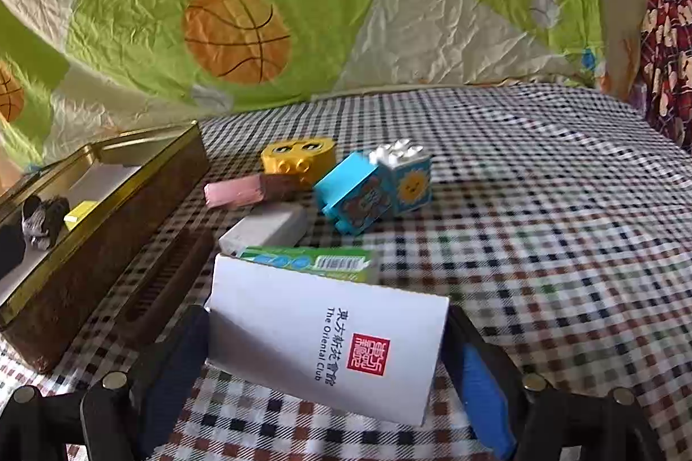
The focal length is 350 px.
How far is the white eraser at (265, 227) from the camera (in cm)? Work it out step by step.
Real span ≈ 6.0 cm
Edges: (221, 236), (311, 219)
Span in the image = √((311 − 221)² + (236 − 219)²) = 92 px
Depth = focal length × real span / span in the image = 350 × 6.0 / 92 = 22.8 cm
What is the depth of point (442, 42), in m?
0.448
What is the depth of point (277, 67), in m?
0.471
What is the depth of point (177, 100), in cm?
51.4
